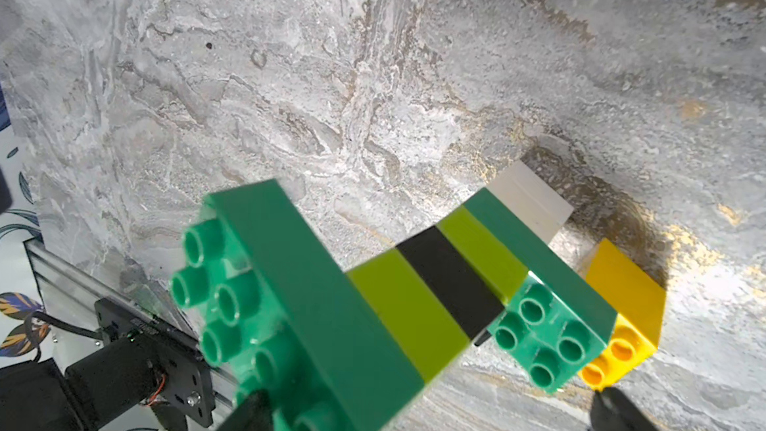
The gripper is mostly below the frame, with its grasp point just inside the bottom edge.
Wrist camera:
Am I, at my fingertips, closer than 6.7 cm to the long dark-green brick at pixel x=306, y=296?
yes
